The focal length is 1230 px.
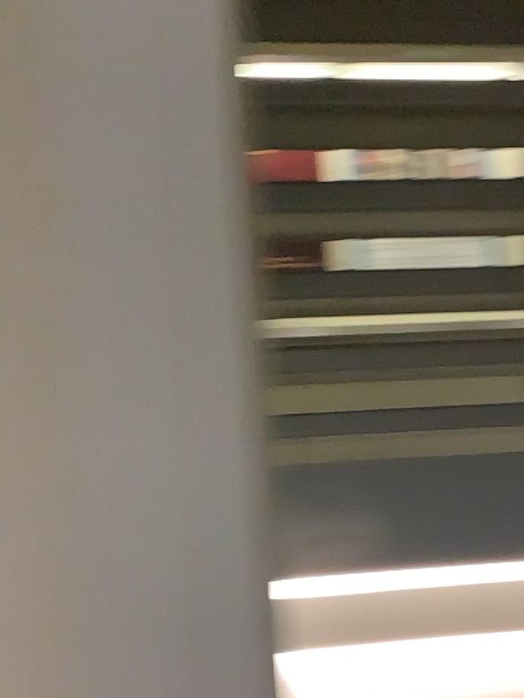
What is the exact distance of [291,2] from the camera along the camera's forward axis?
2.69 metres

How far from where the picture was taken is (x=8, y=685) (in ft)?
4.58

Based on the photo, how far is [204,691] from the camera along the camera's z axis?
1.42 metres

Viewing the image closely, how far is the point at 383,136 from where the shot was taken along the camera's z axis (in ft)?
9.99

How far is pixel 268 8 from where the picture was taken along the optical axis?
2.67 meters
